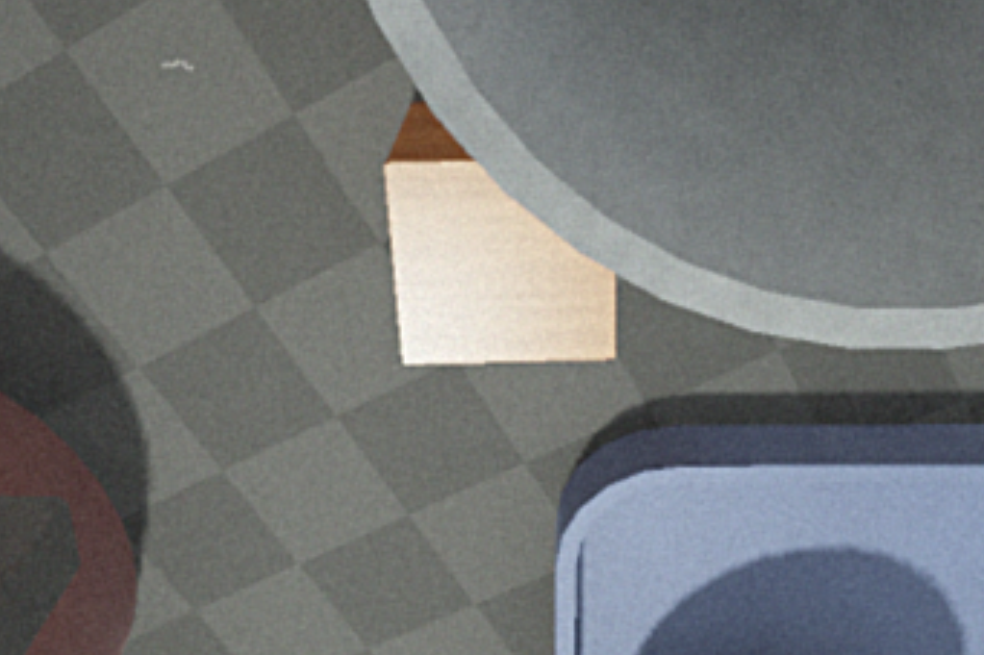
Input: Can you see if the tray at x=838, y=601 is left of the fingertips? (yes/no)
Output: no
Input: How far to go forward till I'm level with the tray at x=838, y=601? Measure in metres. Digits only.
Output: 0.080
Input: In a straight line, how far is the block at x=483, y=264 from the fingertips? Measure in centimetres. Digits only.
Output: 5.4
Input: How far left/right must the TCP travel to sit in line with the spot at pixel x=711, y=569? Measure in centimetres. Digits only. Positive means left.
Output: -2.5
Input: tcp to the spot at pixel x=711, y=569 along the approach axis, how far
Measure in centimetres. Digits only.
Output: 8.0
